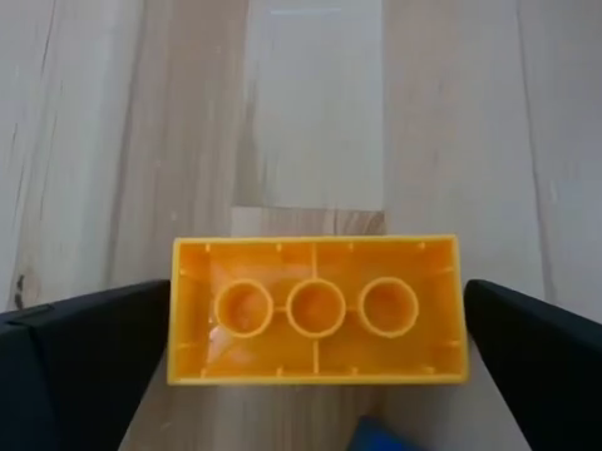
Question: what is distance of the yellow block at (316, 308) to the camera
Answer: About 89 mm

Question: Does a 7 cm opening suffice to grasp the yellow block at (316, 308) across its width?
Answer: Yes

